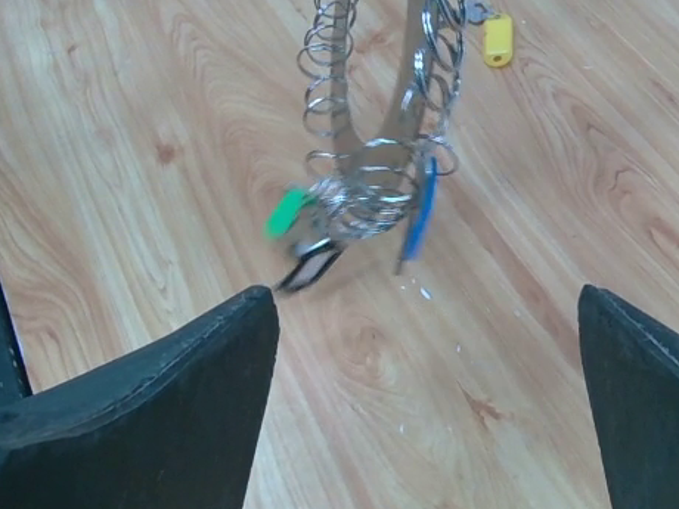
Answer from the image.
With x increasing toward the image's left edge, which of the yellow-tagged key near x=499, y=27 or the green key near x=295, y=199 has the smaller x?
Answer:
the yellow-tagged key
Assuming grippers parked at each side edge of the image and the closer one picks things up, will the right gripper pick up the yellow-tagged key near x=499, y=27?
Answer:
yes
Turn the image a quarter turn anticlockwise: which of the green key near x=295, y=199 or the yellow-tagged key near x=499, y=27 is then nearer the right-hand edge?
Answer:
the green key
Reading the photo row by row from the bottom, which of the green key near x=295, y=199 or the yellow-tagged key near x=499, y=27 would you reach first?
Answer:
the green key
